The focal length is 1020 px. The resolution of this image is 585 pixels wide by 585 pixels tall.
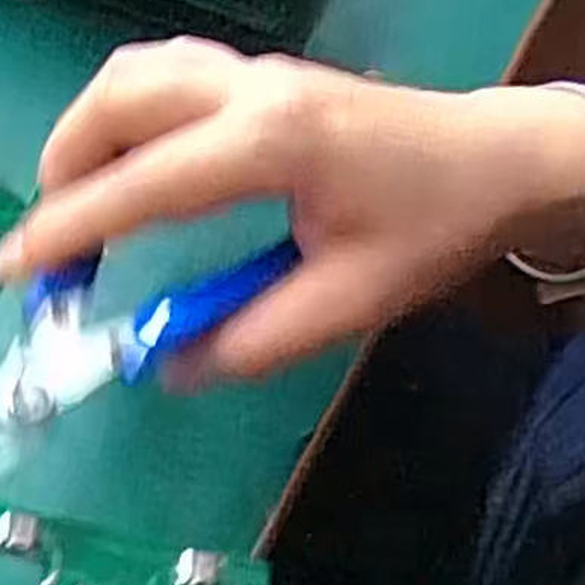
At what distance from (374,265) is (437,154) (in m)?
0.04

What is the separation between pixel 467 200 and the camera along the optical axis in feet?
0.90

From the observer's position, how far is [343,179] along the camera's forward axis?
26.1 cm

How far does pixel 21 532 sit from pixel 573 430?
33.2 centimetres

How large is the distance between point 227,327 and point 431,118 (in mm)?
86

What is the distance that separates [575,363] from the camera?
57.1 cm

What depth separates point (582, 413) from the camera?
531 millimetres

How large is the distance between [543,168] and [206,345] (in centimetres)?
10.8

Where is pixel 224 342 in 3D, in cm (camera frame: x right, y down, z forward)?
(-1.8, 1.3, 26.7)

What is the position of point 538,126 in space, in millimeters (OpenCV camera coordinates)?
(73, -50, 311)

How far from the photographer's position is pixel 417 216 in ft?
0.88

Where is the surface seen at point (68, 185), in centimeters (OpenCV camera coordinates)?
(-5.8, -2.8, 26.0)

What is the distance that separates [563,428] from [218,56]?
308mm

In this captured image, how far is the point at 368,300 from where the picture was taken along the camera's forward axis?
0.27 meters

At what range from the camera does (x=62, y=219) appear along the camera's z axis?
256 mm

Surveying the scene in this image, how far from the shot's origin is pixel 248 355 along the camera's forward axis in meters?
0.27

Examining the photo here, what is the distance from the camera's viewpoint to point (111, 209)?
0.833 feet
